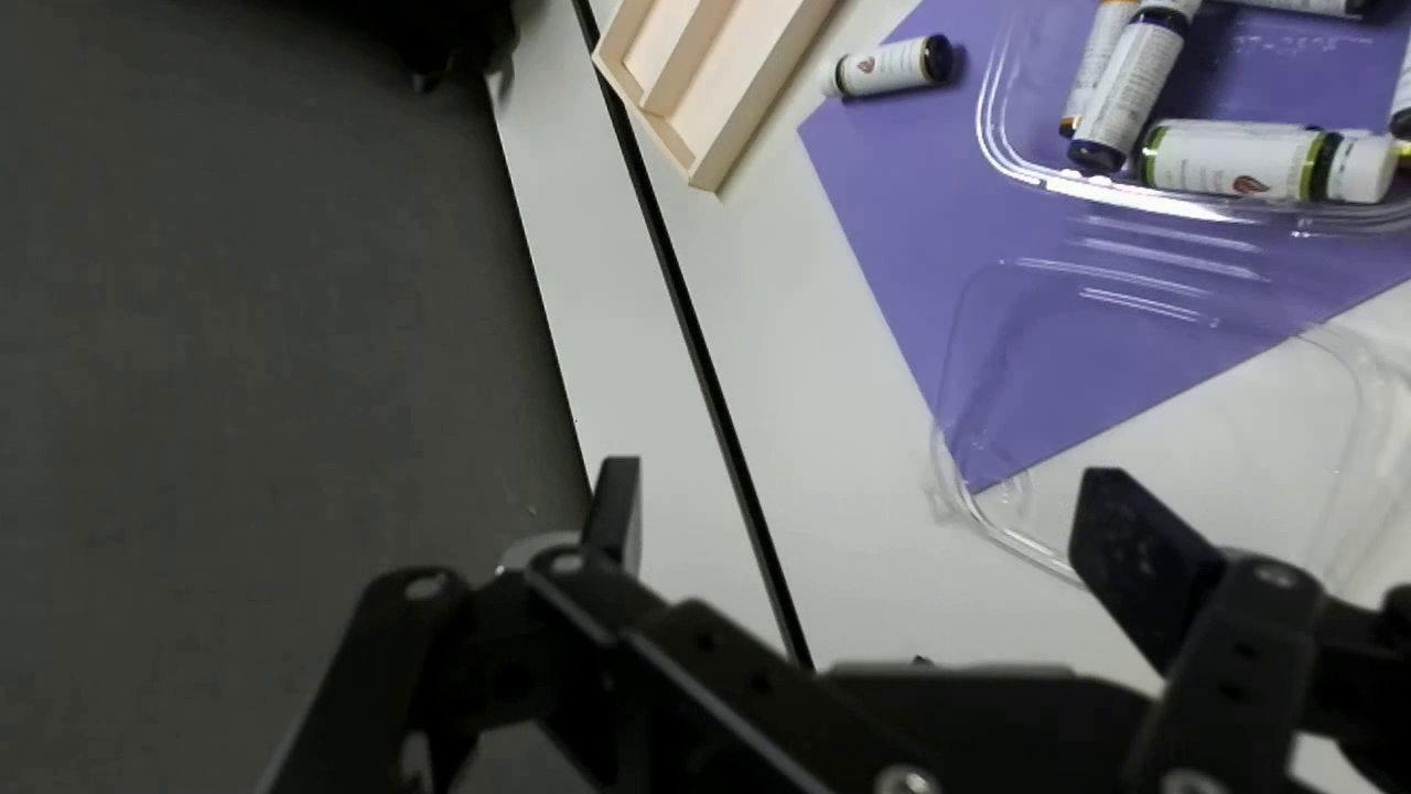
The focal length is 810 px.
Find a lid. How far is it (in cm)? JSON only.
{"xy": [1364, 163], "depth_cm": 27.4}
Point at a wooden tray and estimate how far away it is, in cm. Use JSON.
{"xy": [692, 56], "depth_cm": 58.7}
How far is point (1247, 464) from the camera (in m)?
0.33
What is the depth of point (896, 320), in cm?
46.0
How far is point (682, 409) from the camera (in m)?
0.59
